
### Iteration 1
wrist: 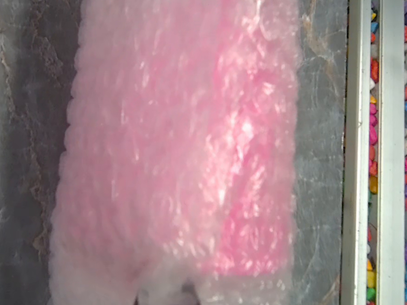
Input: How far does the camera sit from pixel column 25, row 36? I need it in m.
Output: Close to 0.145 m.
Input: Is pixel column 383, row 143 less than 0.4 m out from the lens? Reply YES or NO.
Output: YES

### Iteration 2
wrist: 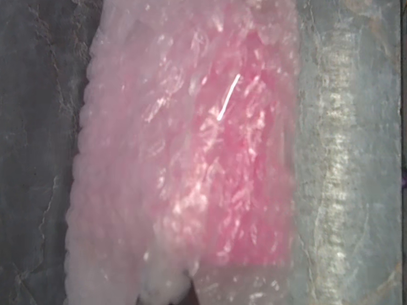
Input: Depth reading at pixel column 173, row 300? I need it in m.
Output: 0.083 m from the camera.
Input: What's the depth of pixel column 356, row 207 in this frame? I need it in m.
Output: It's about 0.182 m away.
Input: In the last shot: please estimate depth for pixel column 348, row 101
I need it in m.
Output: It's roughly 0.185 m from the lens.
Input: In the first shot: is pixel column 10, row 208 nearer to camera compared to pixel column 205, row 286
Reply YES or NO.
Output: NO
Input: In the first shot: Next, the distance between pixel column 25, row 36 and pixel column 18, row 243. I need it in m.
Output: Looks like 0.096 m.
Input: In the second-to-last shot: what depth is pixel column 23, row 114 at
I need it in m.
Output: Pixel column 23, row 114 sits about 0.145 m away.
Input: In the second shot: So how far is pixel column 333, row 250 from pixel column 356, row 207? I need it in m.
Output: It comes to 0.024 m.
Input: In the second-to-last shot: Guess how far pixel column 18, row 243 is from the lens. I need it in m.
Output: Close to 0.144 m.
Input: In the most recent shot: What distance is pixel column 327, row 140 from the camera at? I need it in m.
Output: Looks like 0.184 m.
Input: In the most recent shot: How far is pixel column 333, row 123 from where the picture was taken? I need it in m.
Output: Roughly 0.185 m from the viewpoint.
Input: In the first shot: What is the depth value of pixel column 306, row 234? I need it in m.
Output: Pixel column 306, row 234 sits about 0.202 m away.
